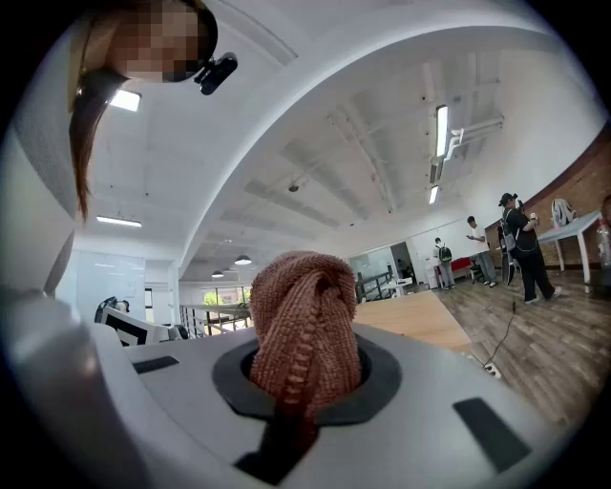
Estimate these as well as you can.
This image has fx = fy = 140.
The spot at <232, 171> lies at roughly 1.28 meters from the camera.
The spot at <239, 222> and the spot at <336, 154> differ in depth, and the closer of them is the spot at <336, 154>.
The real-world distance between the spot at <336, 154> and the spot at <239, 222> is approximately 3.98 meters.
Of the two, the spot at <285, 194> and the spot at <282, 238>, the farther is the spot at <282, 238>.
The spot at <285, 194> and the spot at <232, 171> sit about 3.00 meters from each other.
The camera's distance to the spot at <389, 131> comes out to 2.25 meters.
